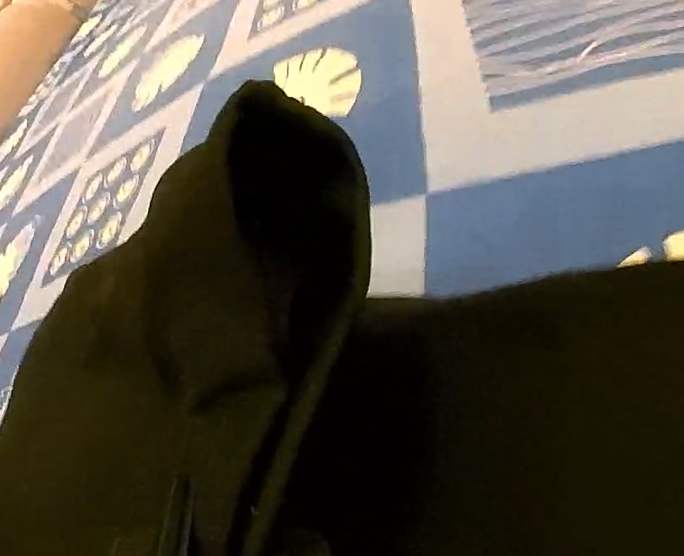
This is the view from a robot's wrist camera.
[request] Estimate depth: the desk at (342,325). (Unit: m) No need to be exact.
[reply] Not in view
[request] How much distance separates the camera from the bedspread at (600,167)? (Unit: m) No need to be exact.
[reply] 0.20 m
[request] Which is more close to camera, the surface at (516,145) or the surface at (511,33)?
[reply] The surface at (516,145)
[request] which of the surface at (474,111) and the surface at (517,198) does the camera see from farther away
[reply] The surface at (474,111)
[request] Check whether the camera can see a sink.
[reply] No
